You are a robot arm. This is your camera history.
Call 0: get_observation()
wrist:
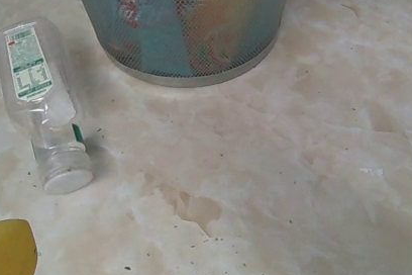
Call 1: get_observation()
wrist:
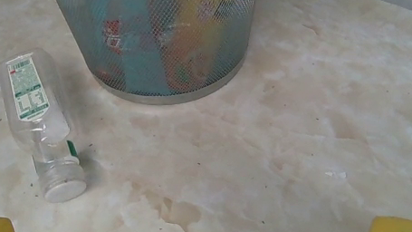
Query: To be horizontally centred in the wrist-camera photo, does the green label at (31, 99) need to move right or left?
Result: right
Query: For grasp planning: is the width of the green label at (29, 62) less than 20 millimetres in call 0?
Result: no
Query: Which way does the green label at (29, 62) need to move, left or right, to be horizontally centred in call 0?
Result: right
